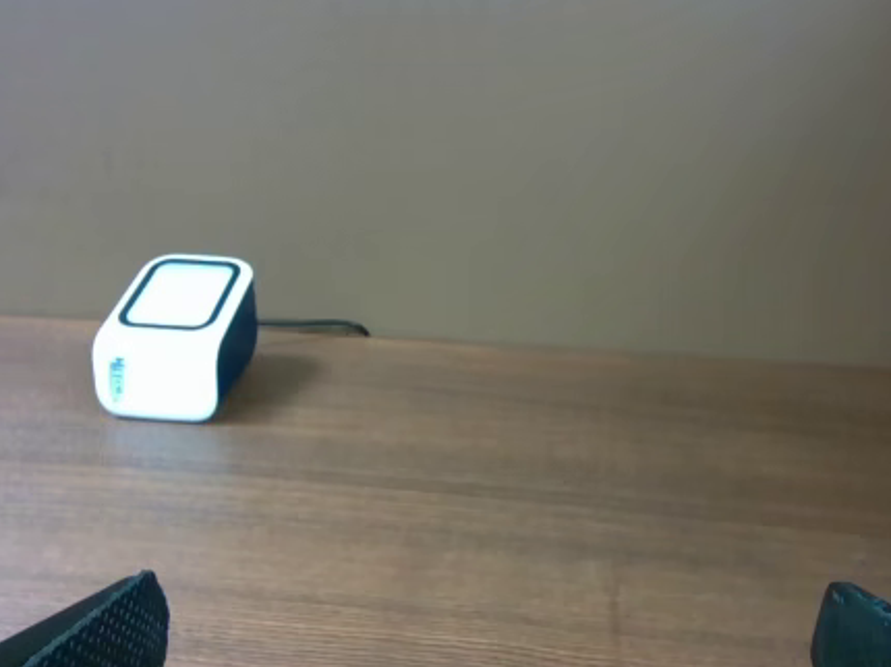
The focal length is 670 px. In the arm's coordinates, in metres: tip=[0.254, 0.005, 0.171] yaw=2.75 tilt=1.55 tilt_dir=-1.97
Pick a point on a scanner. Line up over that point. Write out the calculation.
Scanner: at (175, 336)
Going straight down, the gripper lands: below the picture
Gap right in the picture ~ -0.217 m
Gap up in the picture ~ 0.361 m
Picture right, in the arm's axes = (cos(yaw), sin(yaw)) = (cos(2.75), sin(2.75)) = (-0.924, 0.382)
Picture up, in the arm's axes = (-sin(yaw), cos(yaw)) = (-0.382, -0.924)
Move = gap right * picture right + gap up * picture up = -0.217 * (-0.924, 0.382) + 0.361 * (-0.382, -0.924) = (0.063, -0.416) m
Goal = tip + move = (0.254, 0.005) + (0.063, -0.416) = (0.317, -0.411) m
Length of the move = sqrt(0.063**2 + (-0.416)**2) = 0.421 m
Lined up to begin with (within 0.02 m)? 0.421 >= 0.02, so no
